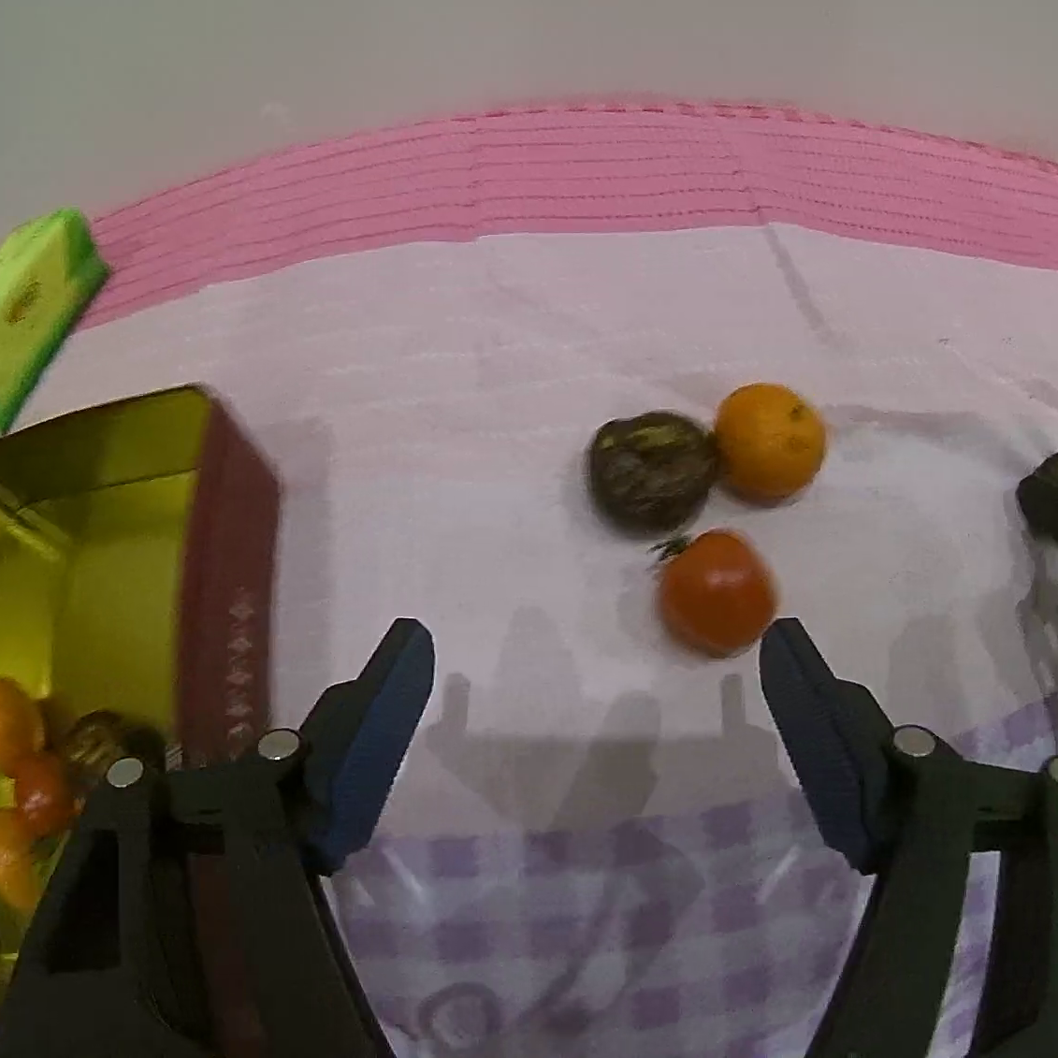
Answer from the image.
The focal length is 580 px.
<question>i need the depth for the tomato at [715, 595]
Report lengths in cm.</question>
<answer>14.7 cm</answer>
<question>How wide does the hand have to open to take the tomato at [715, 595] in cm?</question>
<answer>3.2 cm</answer>
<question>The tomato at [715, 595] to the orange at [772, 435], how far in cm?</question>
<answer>5.3 cm</answer>
